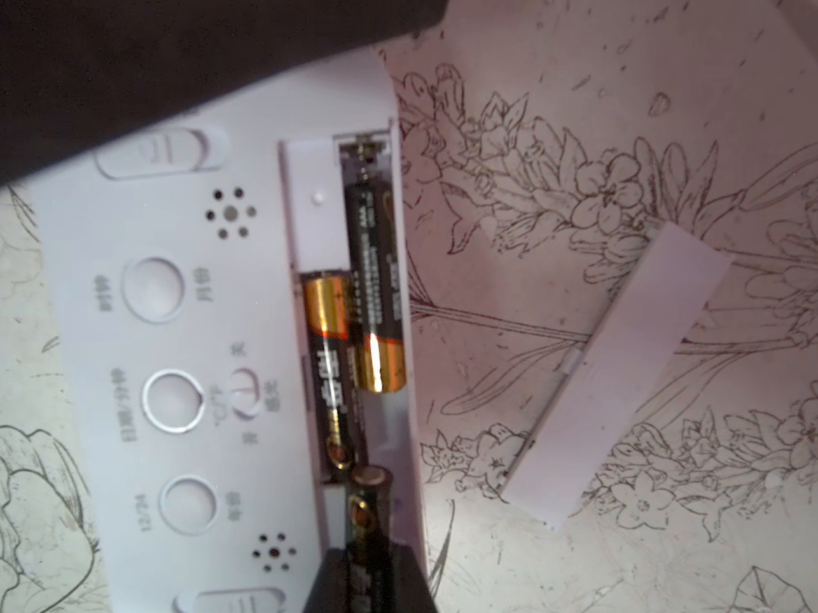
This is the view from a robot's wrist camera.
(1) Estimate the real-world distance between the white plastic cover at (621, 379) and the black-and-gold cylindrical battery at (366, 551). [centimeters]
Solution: 9.7 cm
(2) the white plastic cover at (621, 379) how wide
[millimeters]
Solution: 27 mm
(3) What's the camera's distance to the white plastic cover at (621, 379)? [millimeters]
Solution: 135 mm
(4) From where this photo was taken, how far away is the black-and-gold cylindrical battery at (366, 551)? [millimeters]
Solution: 89 mm
